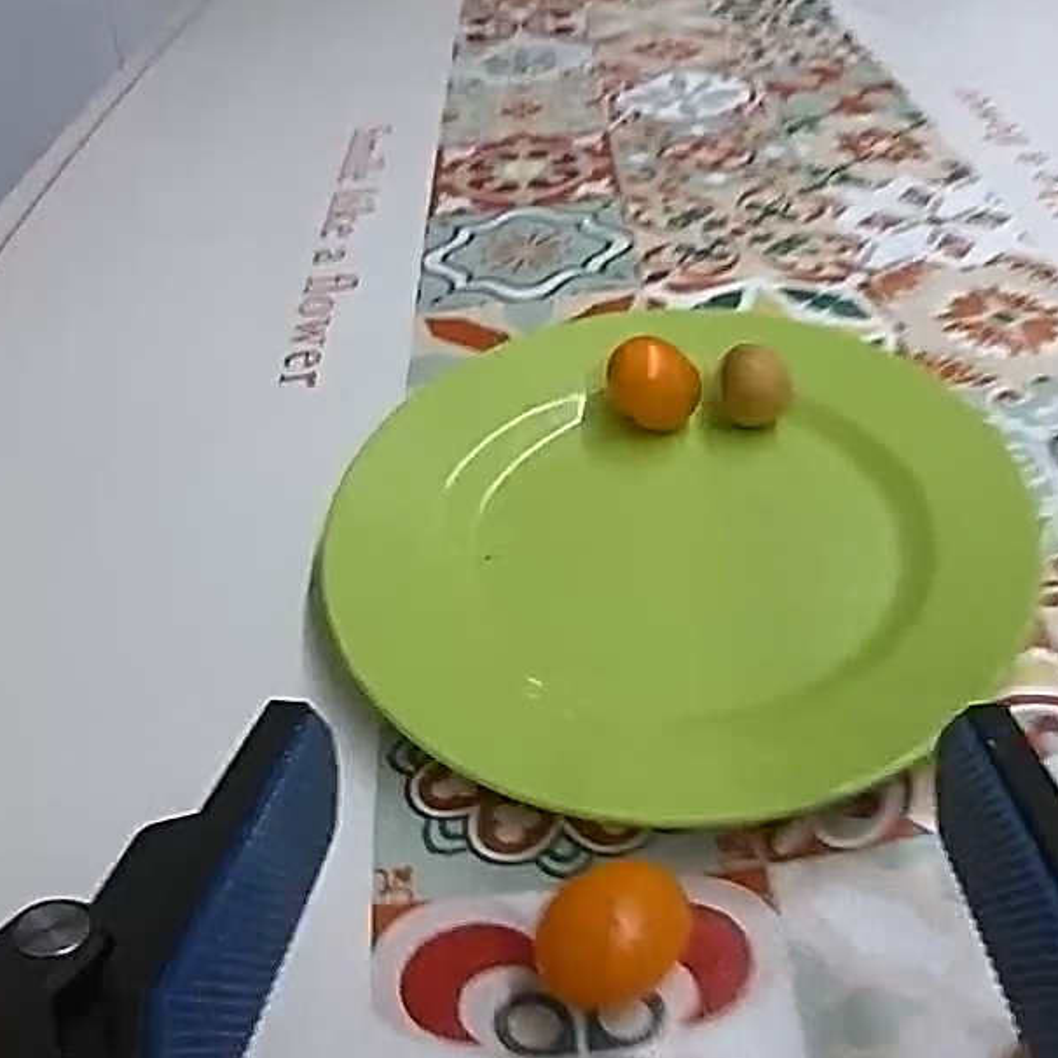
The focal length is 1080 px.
What horizontal direction, left or right, takes the brown round fruit seen at (751, 383) to the green plate seen at (577, 620) in this picture?
[1] left
[2] right
1
At a 6.7 inches opening, is the green plate seen at (577, 620) too wide for the gripper fingers?
[1] No
[2] Yes
2
To get the brown round fruit seen at (751, 383) to the green plate seen at (577, 620), which way does it have to go in the frame: down or up?
[1] up
[2] down
2
